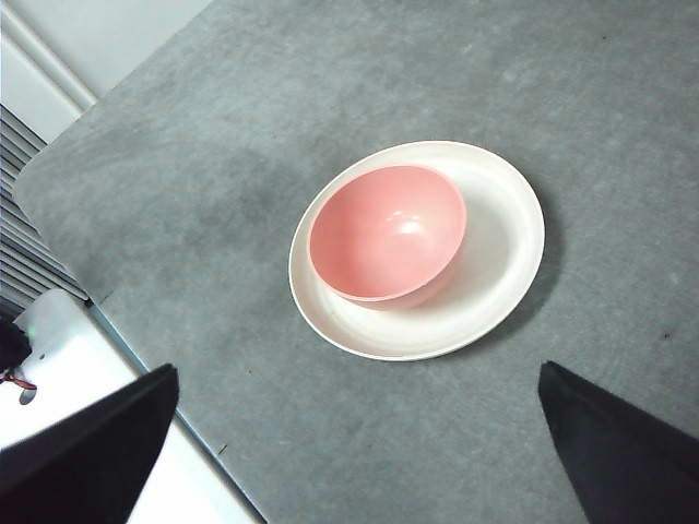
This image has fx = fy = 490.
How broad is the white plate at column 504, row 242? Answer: ~20.2 centimeters
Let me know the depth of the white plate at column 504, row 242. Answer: ~37.5 centimeters
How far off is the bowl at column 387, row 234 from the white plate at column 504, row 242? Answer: ~9.3 centimeters
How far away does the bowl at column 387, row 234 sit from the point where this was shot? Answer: ~40.8 centimeters
